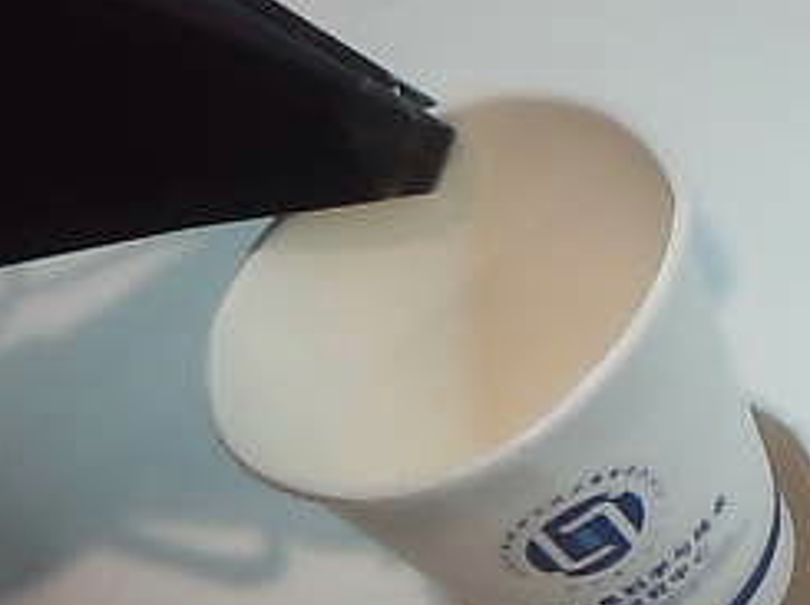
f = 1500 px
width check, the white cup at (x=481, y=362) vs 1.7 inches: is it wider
Yep.
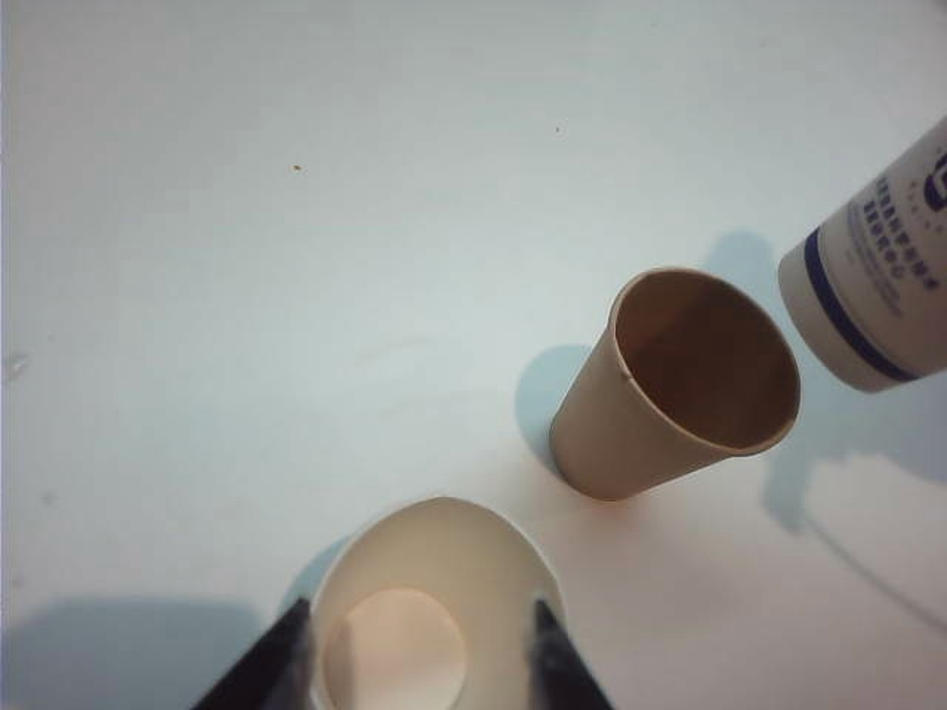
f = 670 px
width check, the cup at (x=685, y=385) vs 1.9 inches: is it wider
Yep.
